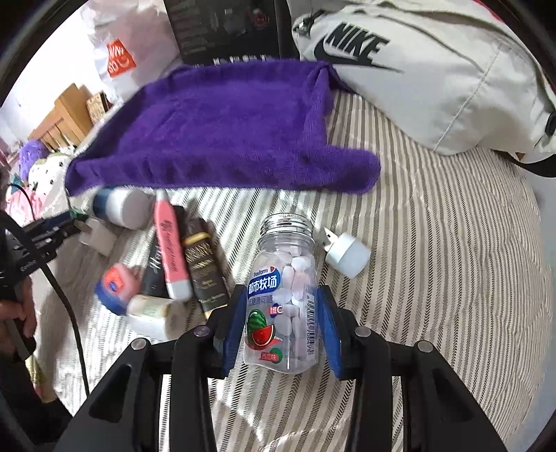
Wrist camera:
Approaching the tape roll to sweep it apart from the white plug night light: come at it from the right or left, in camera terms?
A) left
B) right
B) right
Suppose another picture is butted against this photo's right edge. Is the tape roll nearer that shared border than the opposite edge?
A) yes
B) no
B) no
